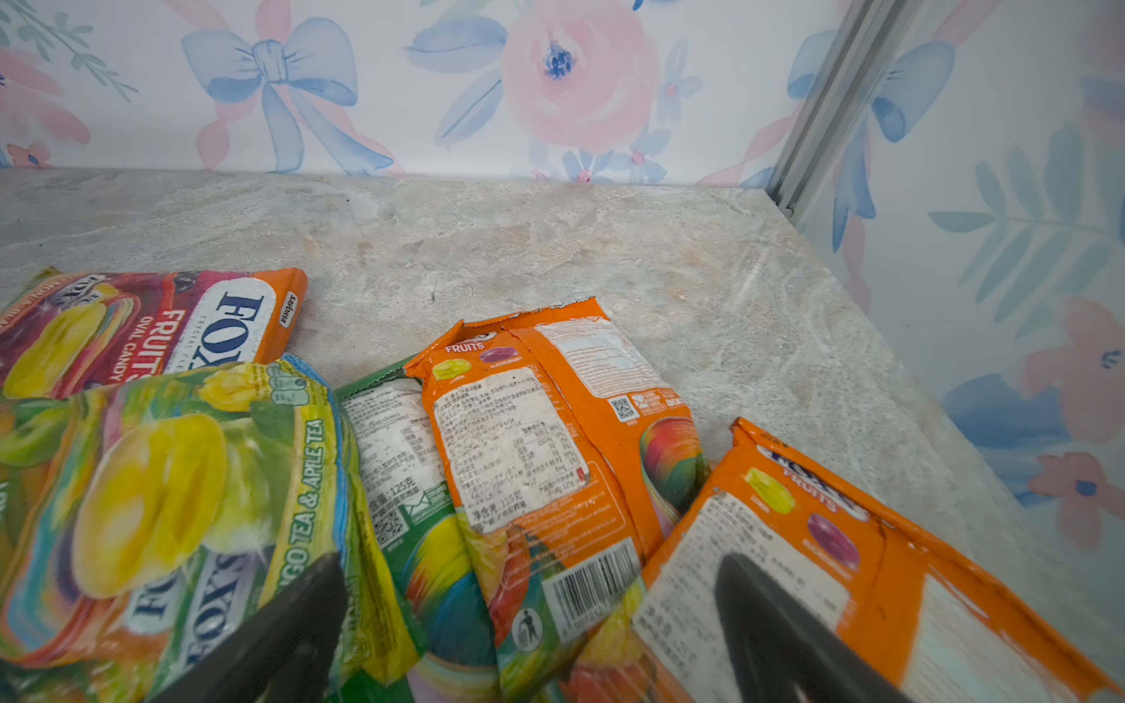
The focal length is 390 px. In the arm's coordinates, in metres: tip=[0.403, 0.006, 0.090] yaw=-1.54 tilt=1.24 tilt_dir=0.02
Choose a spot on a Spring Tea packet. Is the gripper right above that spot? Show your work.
Spring Tea packet: pixel (568, 437)
Spot straight below the gripper: (521, 625)
Error right in the picture ≈ 0.018 m
Error up in the picture ≈ 0.059 m
Picture right, in the arm's axes = (cos(yaw), sin(yaw)) = (cos(-1.54), sin(-1.54)) = (0.031, -1.000)
Picture up, in the arm's axes = (-sin(yaw), cos(yaw)) = (1.000, 0.031)
Move = error right × picture right + error up × picture up = 0.018 × (0.031, -1.000) + 0.059 × (1.000, 0.031) = (0.060, -0.016) m
Goal = tip + move = (0.403, 0.006) + (0.060, -0.016) = (0.463, -0.010) m
Length of the move = √(0.060² + (-0.016)²) = 0.062 m
Lined up (within 0.02 m)? 0.062 ≥ 0.02, so no
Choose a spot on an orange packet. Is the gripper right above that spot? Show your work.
Orange packet: pixel (931, 621)
Spot straight below the gripper: (521, 625)
Error right in the picture ≈ 0.136 m
Error up in the picture ≈ 0.001 m
Picture right, in the arm's axes = (cos(yaw), sin(yaw)) = (cos(-1.54), sin(-1.54)) = (0.031, -1.000)
Picture up, in the arm's axes = (-sin(yaw), cos(yaw)) = (1.000, 0.031)
Move = error right × picture right + error up × picture up = 0.136 × (0.031, -1.000) + 0.001 × (1.000, 0.031) = (0.005, -0.136) m
Goal = tip + move = (0.403, 0.006) + (0.005, -0.136) = (0.408, -0.130) m
Length of the move = √(0.005² + (-0.136)²) = 0.136 m
Lined up (within 0.02 m)? 0.136 ≥ 0.02, so no
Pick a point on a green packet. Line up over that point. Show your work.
Green packet: pixel (419, 538)
Spot straight below the gripper: (521, 625)
Error right in the picture ≈ -0.038 m
Error up in the picture ≈ 0.025 m
Picture right, in the arm's axes = (cos(yaw), sin(yaw)) = (cos(-1.54), sin(-1.54)) = (0.031, -1.000)
Picture up, in the arm's axes = (-sin(yaw), cos(yaw)) = (1.000, 0.031)
Move = error right × picture right + error up × picture up = -0.038 × (0.031, -1.000) + 0.025 × (1.000, 0.031) = (0.024, 0.039) m
Goal = tip + move = (0.403, 0.006) + (0.024, 0.039) = (0.427, 0.045) m
Length of the move = √(0.024² + 0.039²) = 0.046 m
Lined up already (within 0.02 m)? 0.046 ≥ 0.02, so no
